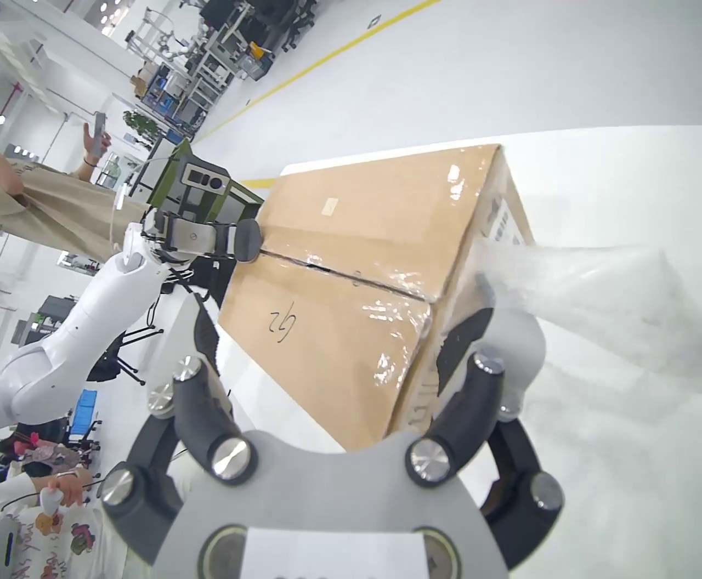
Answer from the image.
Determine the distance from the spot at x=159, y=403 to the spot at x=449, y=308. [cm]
I'd say 15.6 cm.

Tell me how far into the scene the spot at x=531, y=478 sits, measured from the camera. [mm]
61 mm.

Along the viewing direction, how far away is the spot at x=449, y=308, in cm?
16.9 cm from the camera.

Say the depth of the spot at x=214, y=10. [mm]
It's 3193 mm away.

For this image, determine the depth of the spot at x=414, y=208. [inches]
It's about 7.9 in away.

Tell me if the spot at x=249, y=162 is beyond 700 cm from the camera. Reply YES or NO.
NO.

